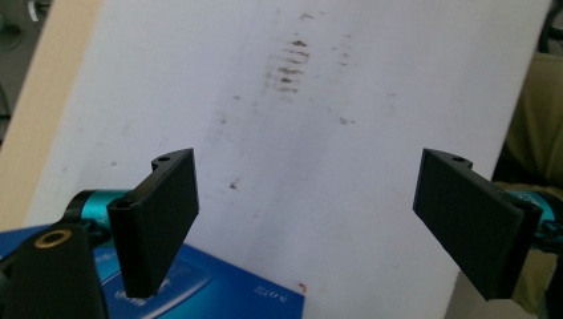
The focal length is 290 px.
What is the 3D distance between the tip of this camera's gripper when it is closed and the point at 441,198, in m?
0.047

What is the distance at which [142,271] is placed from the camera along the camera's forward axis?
0.073 m

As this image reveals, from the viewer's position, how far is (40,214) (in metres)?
0.363

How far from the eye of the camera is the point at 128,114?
0.354 m

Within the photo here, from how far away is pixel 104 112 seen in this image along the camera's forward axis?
0.358m

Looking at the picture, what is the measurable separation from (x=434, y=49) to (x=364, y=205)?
0.184m

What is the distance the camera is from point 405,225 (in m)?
0.304

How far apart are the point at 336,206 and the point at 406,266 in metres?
0.095

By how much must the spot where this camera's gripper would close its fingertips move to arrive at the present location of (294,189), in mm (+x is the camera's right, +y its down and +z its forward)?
(4, 26, 207)

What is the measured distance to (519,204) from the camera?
67 millimetres

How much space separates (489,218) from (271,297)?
0.844ft

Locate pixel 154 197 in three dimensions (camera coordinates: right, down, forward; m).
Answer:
(-0.034, 0.010, 0.077)

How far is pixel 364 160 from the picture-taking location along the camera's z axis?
31.3cm

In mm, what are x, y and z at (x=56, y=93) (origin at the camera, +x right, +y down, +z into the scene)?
(-293, -85, 371)

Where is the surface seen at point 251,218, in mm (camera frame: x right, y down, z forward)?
(-34, 67, 326)

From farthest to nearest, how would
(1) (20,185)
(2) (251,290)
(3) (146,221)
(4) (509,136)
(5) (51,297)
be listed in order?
(4) (509,136), (1) (20,185), (2) (251,290), (3) (146,221), (5) (51,297)

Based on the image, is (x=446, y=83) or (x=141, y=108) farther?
(x=141, y=108)

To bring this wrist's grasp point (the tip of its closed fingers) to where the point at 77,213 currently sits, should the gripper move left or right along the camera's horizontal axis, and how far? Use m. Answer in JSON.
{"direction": "left", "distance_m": 0.065}

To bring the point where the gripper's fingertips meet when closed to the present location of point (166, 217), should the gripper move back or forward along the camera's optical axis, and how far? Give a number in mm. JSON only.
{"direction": "back", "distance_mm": 30}

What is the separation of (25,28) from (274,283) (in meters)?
1.540

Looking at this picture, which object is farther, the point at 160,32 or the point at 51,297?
the point at 160,32

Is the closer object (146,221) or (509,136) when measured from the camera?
(146,221)

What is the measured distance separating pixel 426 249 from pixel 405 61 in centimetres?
20.1

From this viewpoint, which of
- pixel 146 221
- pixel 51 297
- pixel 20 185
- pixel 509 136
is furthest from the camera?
pixel 509 136

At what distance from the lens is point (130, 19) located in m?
0.359

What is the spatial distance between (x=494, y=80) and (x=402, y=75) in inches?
3.64

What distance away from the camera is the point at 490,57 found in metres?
0.300
